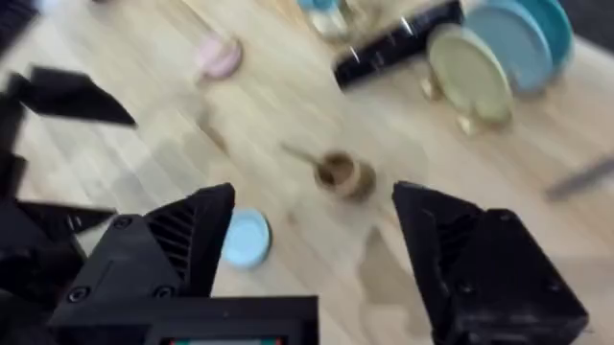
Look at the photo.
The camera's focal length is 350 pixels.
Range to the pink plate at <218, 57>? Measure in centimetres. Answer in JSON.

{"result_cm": 57.3}

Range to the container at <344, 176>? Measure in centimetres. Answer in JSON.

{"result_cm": 44.0}

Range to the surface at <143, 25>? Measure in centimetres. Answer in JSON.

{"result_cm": 67.5}

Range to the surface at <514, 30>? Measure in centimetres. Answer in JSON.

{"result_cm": 34.5}

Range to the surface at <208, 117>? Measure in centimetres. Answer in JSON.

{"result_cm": 56.7}

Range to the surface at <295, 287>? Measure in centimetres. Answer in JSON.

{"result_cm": 45.9}

